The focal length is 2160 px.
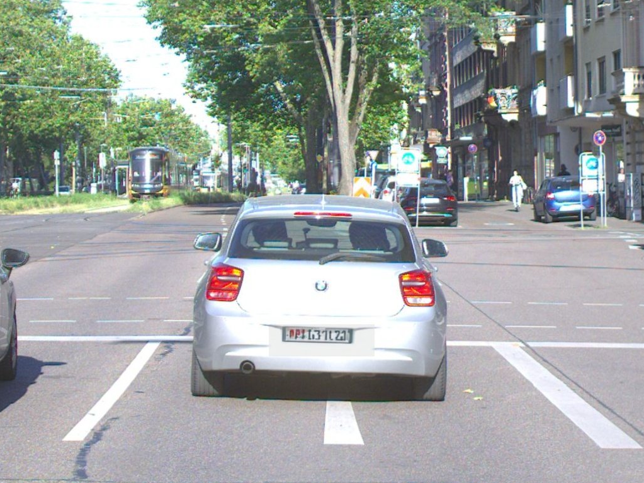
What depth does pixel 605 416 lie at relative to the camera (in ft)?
47.8

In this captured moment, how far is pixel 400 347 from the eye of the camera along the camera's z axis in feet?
47.1

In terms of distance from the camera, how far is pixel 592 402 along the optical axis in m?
15.5

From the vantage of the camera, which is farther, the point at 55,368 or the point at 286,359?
the point at 55,368

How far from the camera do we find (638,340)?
21014 millimetres

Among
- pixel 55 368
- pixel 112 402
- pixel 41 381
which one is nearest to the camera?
pixel 112 402

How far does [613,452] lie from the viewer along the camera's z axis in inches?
498

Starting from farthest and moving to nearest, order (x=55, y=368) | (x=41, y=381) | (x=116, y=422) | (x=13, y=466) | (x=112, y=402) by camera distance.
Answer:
(x=55, y=368)
(x=41, y=381)
(x=112, y=402)
(x=116, y=422)
(x=13, y=466)

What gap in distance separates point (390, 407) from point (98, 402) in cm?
200

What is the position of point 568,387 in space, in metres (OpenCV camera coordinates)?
(1.89, 1.11, 16.50)

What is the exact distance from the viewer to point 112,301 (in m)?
25.9

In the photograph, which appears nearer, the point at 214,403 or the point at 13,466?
the point at 13,466

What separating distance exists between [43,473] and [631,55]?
6602 cm

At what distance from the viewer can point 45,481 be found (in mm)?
10955

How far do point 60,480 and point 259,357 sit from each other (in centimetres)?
357

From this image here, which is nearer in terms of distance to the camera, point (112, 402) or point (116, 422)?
point (116, 422)

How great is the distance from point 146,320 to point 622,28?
186 ft

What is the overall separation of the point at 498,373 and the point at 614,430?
382cm

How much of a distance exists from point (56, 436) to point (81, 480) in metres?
1.72

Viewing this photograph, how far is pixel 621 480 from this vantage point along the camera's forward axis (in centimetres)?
1144

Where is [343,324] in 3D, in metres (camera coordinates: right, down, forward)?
(0.14, 0.55, 14.29)

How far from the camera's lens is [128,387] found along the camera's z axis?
15747mm

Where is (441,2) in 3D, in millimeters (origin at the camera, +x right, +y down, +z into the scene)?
(4117, -8168, 73969)
